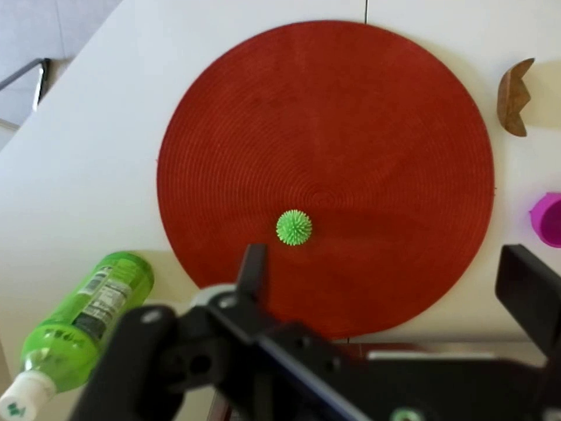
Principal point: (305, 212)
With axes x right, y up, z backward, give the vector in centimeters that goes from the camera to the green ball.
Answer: -0.9, -1.6, -45.4
